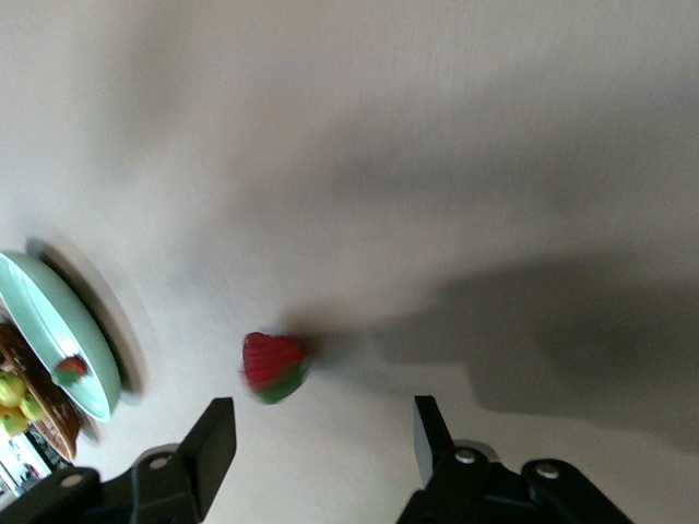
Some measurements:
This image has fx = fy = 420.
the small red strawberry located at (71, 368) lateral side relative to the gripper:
Left.
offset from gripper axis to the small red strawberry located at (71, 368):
Left 28.4 cm, then down 8.3 cm.
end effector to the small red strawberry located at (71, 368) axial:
27.4 cm.
